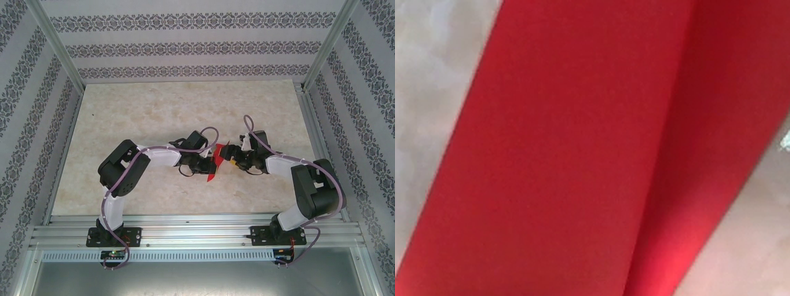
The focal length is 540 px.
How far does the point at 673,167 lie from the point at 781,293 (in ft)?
0.11

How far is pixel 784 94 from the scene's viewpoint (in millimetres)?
101

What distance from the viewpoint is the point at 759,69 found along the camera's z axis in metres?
0.10

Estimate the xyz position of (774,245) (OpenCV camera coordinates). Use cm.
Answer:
(3.5, 1.9, 10.4)

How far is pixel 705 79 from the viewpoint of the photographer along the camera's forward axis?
0.367ft

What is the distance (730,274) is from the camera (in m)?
0.11

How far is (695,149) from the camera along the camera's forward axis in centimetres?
11.5

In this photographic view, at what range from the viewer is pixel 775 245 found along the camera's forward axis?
10.4 cm

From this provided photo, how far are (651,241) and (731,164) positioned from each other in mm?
27

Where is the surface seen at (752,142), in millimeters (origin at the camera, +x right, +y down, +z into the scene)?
(31, -1, 106)

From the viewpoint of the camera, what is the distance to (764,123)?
10.4 centimetres

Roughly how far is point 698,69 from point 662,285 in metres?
0.05

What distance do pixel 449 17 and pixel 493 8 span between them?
0.079 ft

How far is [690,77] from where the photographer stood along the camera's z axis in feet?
0.38

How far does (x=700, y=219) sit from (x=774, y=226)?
0.64 inches

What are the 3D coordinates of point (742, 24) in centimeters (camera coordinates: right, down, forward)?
(2.9, -2.4, 10.6)

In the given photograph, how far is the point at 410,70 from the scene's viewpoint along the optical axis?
0.20 m

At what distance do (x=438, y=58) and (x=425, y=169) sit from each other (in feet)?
0.13
